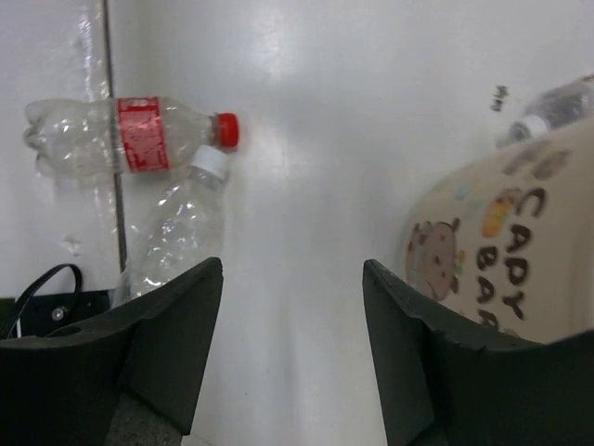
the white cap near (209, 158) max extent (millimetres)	29
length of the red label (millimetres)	58
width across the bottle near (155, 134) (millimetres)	58
